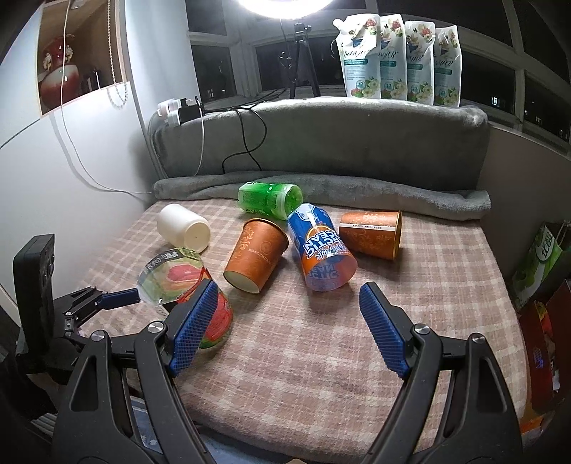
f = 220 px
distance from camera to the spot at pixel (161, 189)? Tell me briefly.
Relative to the camera, the spot at pixel (161, 189) sits at a depth of 53.7 cm.
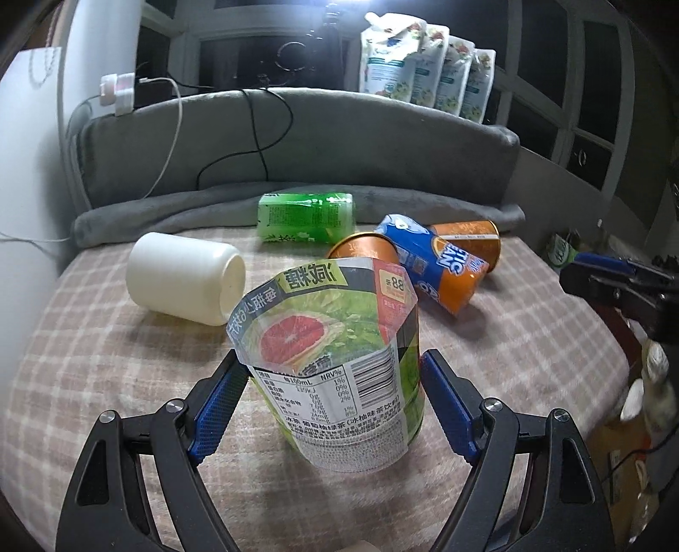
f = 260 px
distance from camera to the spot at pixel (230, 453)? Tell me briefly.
Relative to the camera, the spot at pixel (230, 453) sits at a depth of 12.8 cm.
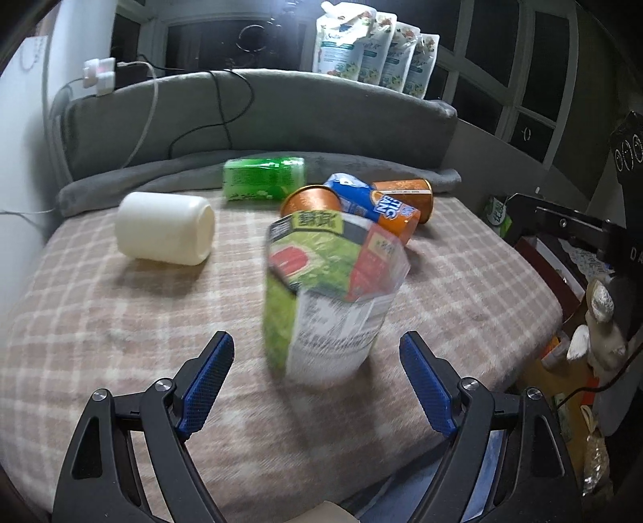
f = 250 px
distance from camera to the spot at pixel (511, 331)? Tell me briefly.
Relative to the camera, the spot at pixel (511, 331) sits at a depth of 21.9 cm.
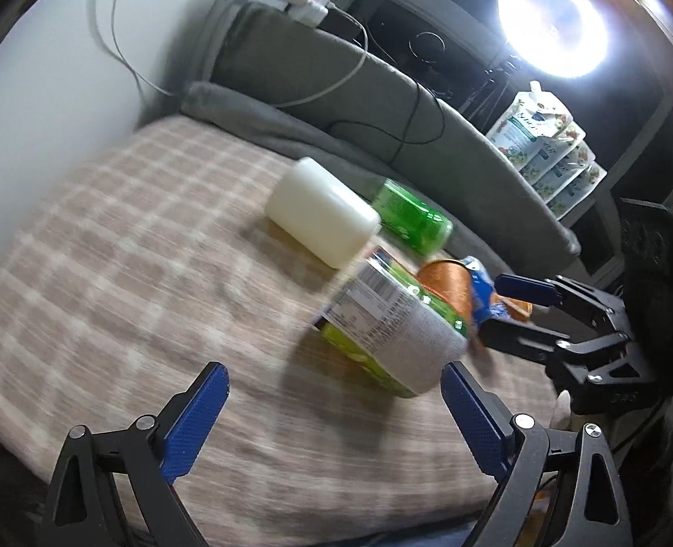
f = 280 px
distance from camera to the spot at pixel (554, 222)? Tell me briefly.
Relative to the camera, the spot at pixel (554, 222) sits at a depth of 42.6 cm.
